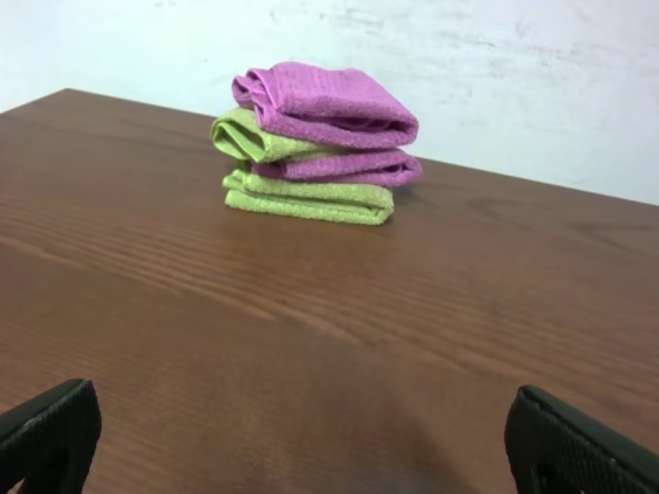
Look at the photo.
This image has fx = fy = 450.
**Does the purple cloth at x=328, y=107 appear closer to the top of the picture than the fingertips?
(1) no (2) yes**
2

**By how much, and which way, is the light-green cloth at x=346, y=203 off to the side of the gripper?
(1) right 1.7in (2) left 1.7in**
1

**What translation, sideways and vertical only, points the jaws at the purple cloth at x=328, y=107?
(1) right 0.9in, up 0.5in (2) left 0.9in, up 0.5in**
1

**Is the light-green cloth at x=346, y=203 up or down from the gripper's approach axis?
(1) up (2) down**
2

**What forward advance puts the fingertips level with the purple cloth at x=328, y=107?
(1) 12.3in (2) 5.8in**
1

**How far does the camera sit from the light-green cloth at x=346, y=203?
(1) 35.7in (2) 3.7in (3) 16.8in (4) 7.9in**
3

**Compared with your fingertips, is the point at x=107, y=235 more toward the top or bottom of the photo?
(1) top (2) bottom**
1

